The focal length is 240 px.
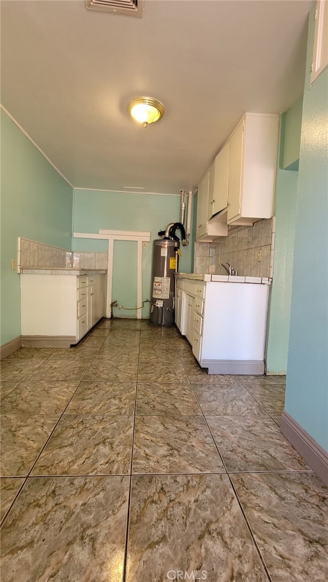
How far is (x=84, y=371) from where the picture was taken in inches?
80.1

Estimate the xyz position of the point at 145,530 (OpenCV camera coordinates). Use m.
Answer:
(-0.06, 0.78, 0.80)

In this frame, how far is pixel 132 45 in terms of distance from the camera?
1478 mm

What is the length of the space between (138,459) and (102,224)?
387 cm

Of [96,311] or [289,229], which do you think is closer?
[289,229]

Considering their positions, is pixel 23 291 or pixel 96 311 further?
pixel 96 311

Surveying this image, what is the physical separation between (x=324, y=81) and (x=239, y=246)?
1.77 metres

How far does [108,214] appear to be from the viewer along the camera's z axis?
169 inches

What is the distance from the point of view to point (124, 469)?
1046 mm

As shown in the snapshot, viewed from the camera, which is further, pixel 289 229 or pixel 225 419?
pixel 289 229

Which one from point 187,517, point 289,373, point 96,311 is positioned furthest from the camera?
point 96,311

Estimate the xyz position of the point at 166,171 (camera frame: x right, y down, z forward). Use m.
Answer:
(0.03, -1.65, 3.35)

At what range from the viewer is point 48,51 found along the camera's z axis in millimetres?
1556

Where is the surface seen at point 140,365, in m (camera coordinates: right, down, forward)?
(-0.21, 0.68, 2.22)

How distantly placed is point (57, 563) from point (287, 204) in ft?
7.93

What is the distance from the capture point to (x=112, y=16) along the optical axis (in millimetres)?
1319

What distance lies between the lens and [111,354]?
247 centimetres

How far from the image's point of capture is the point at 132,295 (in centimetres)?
446

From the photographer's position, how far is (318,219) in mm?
1116

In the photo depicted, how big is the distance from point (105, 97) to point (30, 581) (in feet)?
8.70

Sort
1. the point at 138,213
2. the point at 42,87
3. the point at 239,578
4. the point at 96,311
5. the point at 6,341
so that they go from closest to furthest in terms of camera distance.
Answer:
the point at 239,578, the point at 42,87, the point at 6,341, the point at 96,311, the point at 138,213

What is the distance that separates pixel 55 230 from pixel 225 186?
240 cm

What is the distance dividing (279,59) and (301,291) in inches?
58.5
